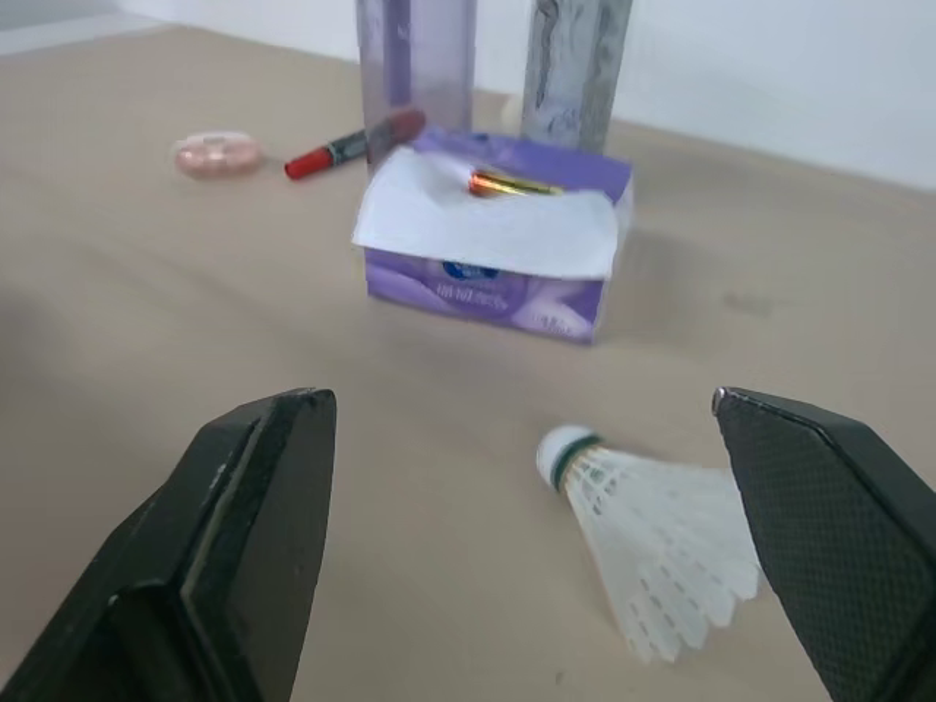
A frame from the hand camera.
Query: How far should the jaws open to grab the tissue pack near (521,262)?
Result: about 11.7 centimeters
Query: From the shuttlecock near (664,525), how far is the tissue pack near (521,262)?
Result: about 13.0 centimeters
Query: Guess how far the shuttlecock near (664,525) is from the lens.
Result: about 18.7 centimeters
